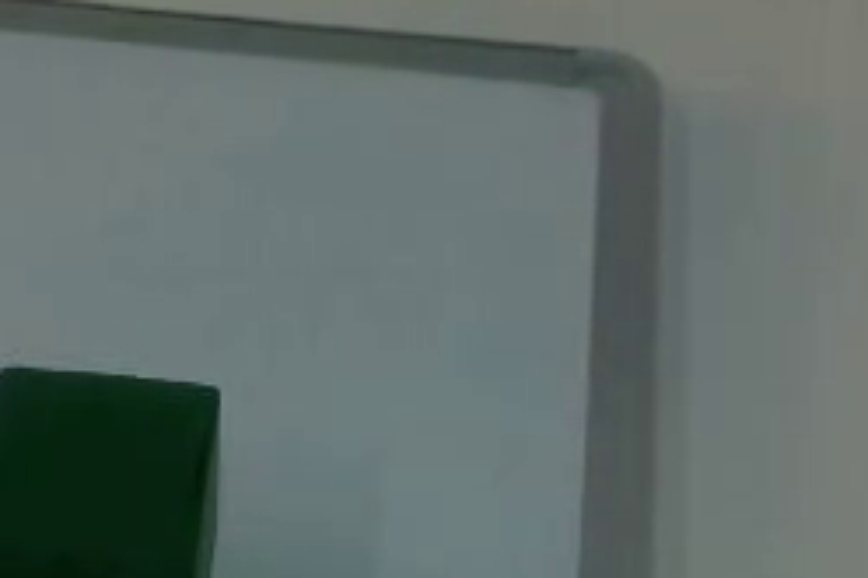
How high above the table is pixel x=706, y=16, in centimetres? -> 0.0
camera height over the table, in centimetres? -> 37.4
